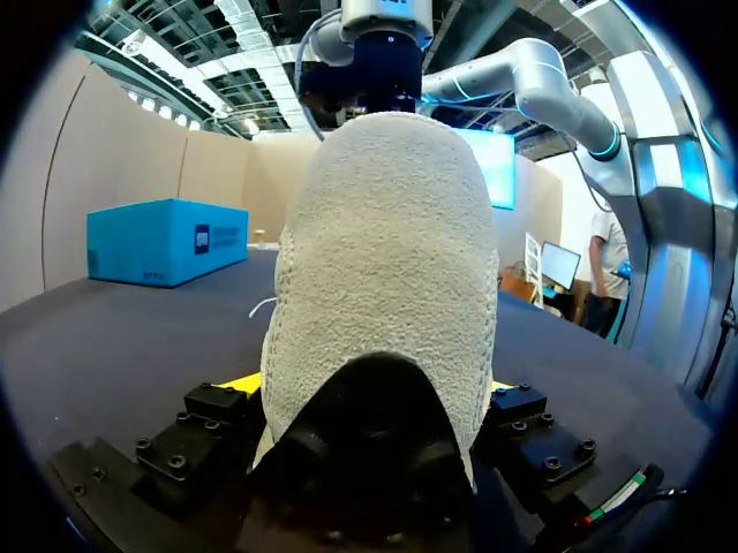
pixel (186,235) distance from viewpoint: 32 centimetres
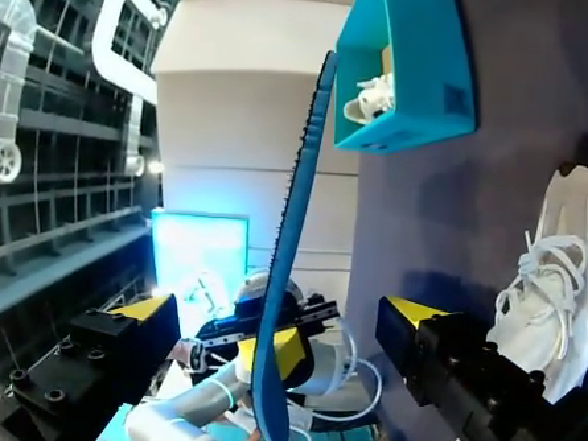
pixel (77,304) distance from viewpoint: 431 centimetres
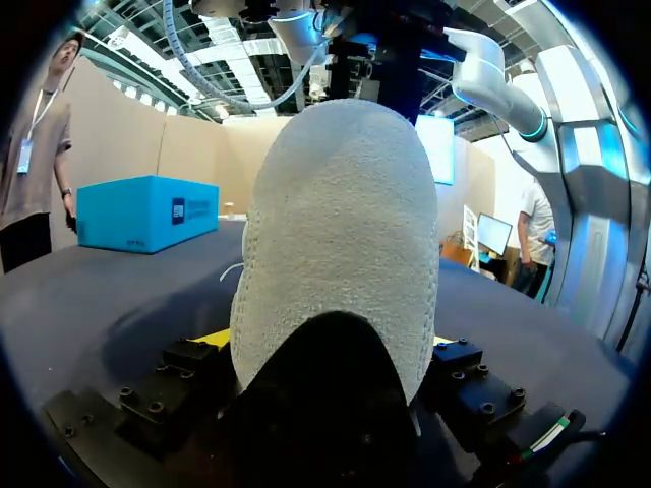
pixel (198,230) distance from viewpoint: 50 centimetres
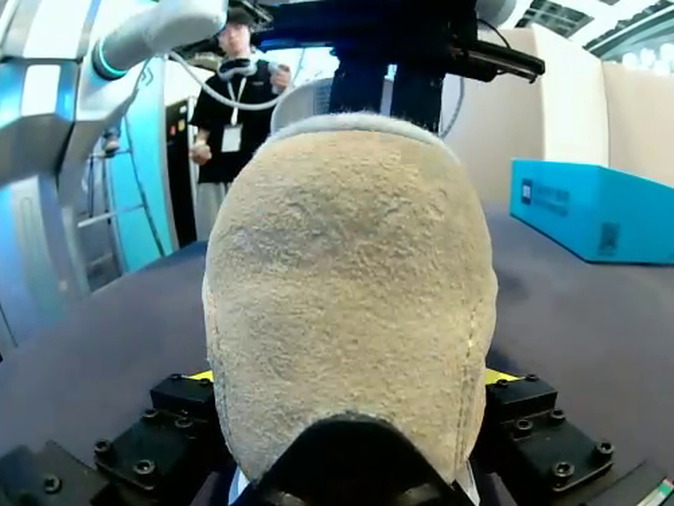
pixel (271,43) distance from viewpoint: 11 centimetres
